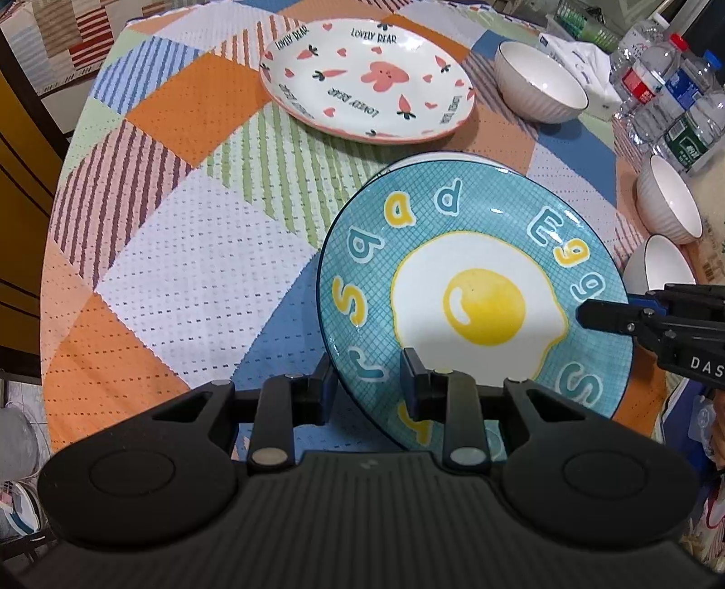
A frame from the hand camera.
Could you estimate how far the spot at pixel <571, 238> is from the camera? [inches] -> 7.9
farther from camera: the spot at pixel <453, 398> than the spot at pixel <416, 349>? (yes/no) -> no
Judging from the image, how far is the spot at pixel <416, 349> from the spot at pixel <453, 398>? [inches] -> 3.5
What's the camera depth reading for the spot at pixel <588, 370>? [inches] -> 6.6
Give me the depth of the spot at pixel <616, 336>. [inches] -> 6.5
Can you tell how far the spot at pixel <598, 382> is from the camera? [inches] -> 6.3
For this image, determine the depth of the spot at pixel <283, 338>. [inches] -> 8.0
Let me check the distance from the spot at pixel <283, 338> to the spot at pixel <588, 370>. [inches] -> 7.5
